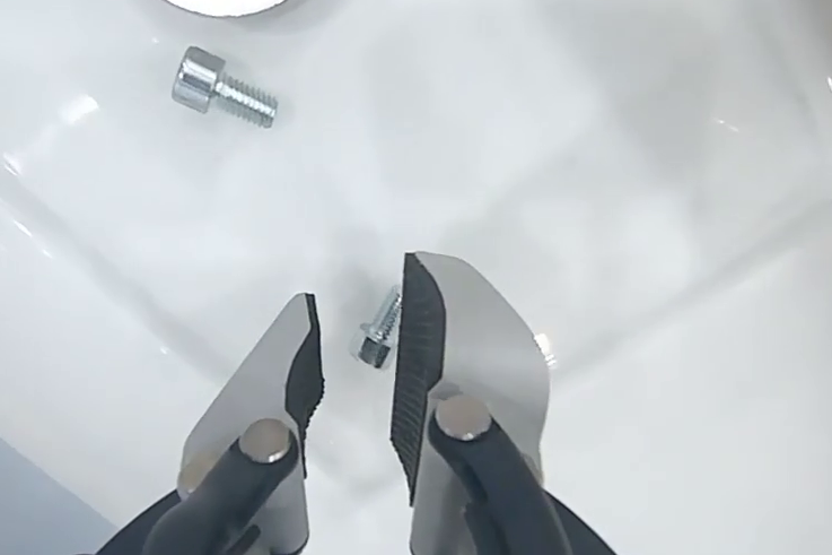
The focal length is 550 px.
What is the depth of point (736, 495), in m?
0.178
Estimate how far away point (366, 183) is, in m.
0.141
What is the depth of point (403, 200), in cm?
14.2
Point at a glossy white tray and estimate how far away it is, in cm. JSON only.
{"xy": [689, 130], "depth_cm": 12.9}
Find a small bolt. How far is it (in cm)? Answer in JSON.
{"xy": [379, 332], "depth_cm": 15.8}
